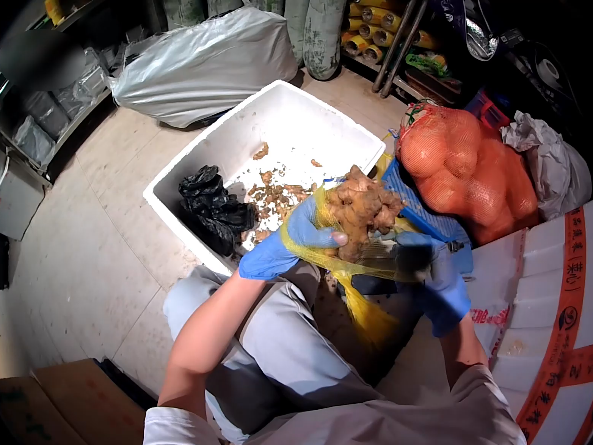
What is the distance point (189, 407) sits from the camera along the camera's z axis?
18.9cm

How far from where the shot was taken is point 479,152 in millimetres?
539

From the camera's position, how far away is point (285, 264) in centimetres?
28.6

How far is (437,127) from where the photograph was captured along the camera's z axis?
0.578m

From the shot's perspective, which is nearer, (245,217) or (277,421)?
(277,421)

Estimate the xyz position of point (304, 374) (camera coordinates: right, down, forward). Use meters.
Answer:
(0.012, 0.242, 0.314)

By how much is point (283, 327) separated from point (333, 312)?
0.514 metres

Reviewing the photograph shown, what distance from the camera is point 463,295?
20.7 cm

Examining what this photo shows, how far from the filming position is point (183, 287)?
1.071ft

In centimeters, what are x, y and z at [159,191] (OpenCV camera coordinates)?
(-38.6, -9.1, 57.2)

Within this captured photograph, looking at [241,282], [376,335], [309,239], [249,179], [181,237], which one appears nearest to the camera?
[309,239]

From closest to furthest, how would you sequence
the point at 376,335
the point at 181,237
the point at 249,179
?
the point at 181,237
the point at 376,335
the point at 249,179

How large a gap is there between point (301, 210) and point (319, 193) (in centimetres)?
2.7

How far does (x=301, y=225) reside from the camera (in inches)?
9.76

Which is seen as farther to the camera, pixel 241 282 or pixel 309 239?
pixel 241 282

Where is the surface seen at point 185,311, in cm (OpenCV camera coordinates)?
(-17.3, 13.5, 31.2)

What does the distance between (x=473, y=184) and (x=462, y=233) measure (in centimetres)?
25.0

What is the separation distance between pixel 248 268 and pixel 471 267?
0.656m

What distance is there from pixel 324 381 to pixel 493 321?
399 mm

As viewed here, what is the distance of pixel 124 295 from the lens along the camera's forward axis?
693mm

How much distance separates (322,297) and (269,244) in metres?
0.579

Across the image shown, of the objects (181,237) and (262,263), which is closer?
(262,263)

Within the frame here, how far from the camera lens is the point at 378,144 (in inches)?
25.66
